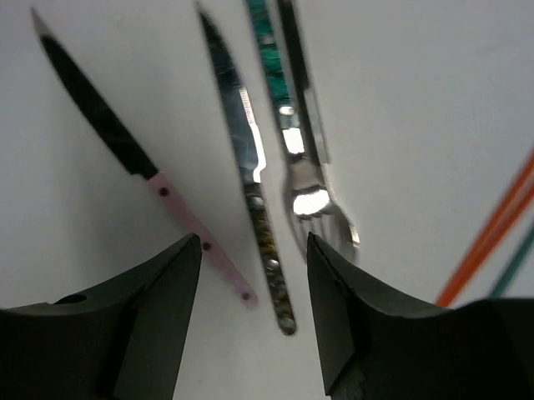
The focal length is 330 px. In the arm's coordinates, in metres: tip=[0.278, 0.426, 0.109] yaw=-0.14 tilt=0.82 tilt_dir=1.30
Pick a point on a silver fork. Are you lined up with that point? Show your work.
Silver fork: at (313, 200)
Where the gripper would land if lowered straight down: (241, 219)
Offset right in the picture ≈ 0.051 m
Offset up in the picture ≈ 0.013 m
Picture right, in the arm's axes = (cos(yaw), sin(yaw)) = (cos(-0.14), sin(-0.14)) = (0.990, -0.140)
Picture up, in the arm's axes = (-sin(yaw), cos(yaw)) = (0.140, 0.990)
Move = offset right × picture right + offset up × picture up = 0.051 × (0.990, -0.140) + 0.013 × (0.140, 0.990) = (0.052, 0.006) m
New position = tip + move = (0.278, 0.426) + (0.052, 0.006) = (0.330, 0.432) m
Distance to move = √(0.052² + 0.006²) = 0.052 m
Lined up (within 0.02 m)? 0.052 ≥ 0.02, so no
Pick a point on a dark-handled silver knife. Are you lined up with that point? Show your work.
Dark-handled silver knife: at (249, 176)
Where the gripper would land if lowered straight down: (241, 219)
Offset right in the picture ≈ 0.005 m
Offset up in the picture ≈ 0.030 m
Picture right, in the arm's axes = (cos(yaw), sin(yaw)) = (cos(-0.14), sin(-0.14)) = (0.990, -0.140)
Picture up, in the arm's axes = (-sin(yaw), cos(yaw)) = (0.140, 0.990)
Move = offset right × picture right + offset up × picture up = 0.005 × (0.990, -0.140) + 0.030 × (0.140, 0.990) = (0.009, 0.029) m
New position = tip + move = (0.278, 0.426) + (0.009, 0.029) = (0.287, 0.455) m
Distance to move = √(0.009² + 0.029²) = 0.030 m
Lined up (within 0.02 m)? 0.030 ≥ 0.02, so no
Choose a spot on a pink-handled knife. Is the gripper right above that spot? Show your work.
Pink-handled knife: at (146, 171)
Where the gripper would land if lowered straight down: (241, 219)
Offset right in the picture ≈ -0.064 m
Offset up in the picture ≈ 0.032 m
Picture right, in the arm's axes = (cos(yaw), sin(yaw)) = (cos(-0.14), sin(-0.14)) = (0.990, -0.140)
Picture up, in the arm's axes = (-sin(yaw), cos(yaw)) = (0.140, 0.990)
Move = offset right × picture right + offset up × picture up = -0.064 × (0.990, -0.140) + 0.032 × (0.140, 0.990) = (-0.059, 0.041) m
New position = tip + move = (0.278, 0.426) + (-0.059, 0.041) = (0.219, 0.467) m
Distance to move = √((-0.059)² + 0.041²) = 0.072 m
Lined up (within 0.02 m)? 0.072 ≥ 0.02, so no
